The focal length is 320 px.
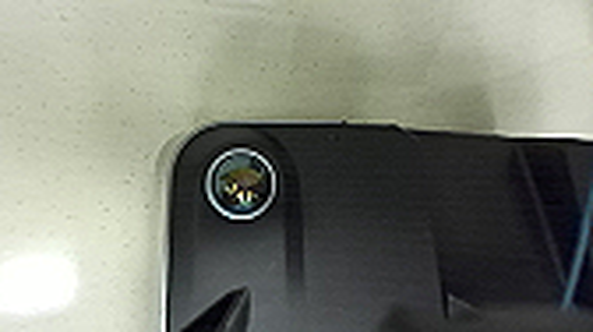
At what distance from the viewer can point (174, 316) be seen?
227mm

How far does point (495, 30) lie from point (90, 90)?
0.844 metres

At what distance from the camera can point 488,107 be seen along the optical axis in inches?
28.10

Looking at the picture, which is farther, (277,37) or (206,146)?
(277,37)

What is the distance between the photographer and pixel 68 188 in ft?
1.554

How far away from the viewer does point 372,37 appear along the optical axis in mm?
646

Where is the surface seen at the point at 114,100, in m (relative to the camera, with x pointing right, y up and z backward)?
(-0.285, 0.103, -0.503)

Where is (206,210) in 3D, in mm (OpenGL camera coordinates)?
(-68, -33, -241)

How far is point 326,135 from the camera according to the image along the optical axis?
27.9cm

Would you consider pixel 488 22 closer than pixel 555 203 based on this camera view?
No

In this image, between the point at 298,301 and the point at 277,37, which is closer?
the point at 298,301

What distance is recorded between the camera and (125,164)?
497 millimetres

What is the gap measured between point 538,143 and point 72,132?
63.8 cm

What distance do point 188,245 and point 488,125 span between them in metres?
0.708

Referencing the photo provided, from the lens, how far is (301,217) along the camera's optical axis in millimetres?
261

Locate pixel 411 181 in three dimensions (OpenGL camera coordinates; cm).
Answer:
(10.5, -1.4, -29.4)

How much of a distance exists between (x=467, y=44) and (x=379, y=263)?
0.648m

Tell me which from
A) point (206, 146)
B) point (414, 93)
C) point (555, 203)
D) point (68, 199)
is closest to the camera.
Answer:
point (206, 146)

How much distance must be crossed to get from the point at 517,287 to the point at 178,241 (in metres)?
0.349

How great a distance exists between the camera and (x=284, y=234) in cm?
25.5

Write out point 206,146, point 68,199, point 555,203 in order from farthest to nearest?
point 68,199 > point 555,203 > point 206,146

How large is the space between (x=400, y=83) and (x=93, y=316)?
2.182 feet

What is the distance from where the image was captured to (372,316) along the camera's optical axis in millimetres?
260
